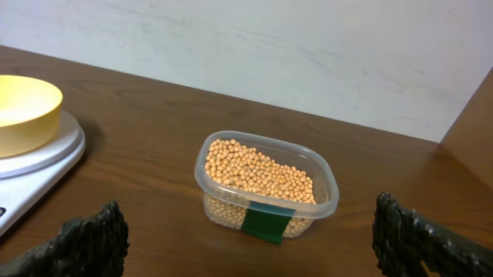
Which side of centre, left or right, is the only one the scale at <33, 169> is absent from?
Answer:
right
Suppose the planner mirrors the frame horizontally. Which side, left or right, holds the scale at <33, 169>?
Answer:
right
